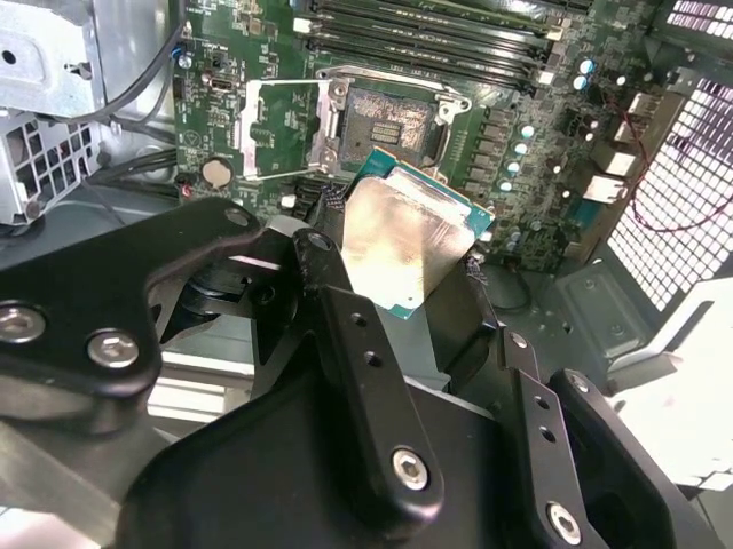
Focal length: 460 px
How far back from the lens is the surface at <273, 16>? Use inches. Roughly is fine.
11 in
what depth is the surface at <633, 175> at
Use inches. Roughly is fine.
12 in
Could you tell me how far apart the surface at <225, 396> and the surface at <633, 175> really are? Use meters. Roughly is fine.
0.29 m
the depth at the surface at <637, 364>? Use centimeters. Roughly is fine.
25 cm
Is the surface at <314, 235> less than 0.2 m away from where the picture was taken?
Yes
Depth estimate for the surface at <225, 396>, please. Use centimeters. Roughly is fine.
25 cm
